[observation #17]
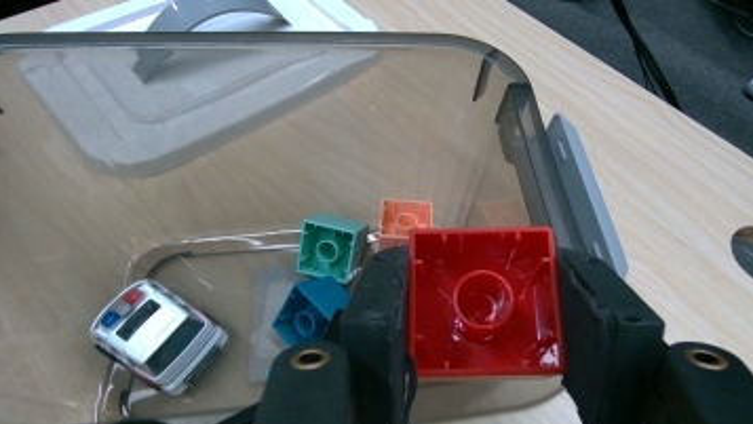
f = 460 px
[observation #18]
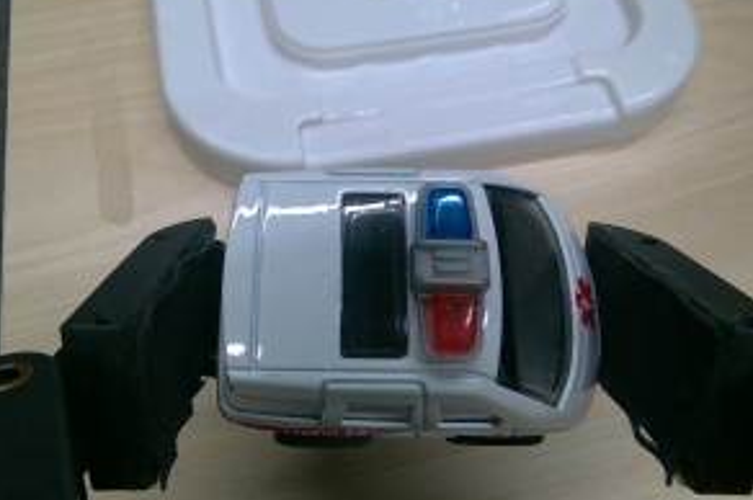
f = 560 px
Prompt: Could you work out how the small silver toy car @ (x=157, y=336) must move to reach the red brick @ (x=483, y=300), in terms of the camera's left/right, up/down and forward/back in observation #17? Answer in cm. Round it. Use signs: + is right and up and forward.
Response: (14, 3, -12)

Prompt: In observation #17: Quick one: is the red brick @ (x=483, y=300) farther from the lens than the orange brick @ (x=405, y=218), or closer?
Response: closer

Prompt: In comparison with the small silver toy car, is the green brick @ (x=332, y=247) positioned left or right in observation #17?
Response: right

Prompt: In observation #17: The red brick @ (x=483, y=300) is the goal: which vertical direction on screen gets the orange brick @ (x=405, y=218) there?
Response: down

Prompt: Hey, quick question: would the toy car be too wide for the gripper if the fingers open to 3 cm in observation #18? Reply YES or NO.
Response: YES

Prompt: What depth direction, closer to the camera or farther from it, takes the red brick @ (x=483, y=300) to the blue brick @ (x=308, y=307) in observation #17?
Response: farther

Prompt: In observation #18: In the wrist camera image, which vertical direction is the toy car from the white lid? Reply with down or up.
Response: down

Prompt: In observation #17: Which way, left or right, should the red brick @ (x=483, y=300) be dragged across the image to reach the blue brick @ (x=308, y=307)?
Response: left

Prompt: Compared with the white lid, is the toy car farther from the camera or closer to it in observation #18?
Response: closer

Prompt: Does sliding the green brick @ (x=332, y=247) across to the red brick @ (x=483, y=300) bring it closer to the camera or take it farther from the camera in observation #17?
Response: closer

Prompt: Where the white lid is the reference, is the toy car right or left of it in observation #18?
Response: left

